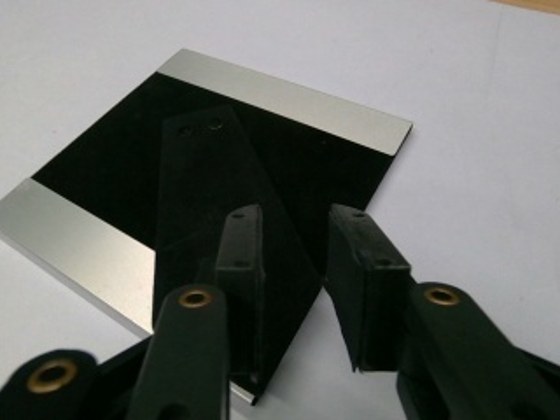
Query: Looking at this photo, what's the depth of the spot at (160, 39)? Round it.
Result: 28 cm.
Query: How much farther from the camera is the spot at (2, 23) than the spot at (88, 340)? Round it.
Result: 14 cm.
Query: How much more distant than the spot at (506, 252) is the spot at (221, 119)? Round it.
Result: 4 cm.
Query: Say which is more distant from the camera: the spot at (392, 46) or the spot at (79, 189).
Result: The spot at (392, 46).
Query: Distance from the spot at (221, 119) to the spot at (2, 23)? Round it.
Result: 23 cm.
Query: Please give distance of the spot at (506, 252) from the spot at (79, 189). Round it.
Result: 21 cm.
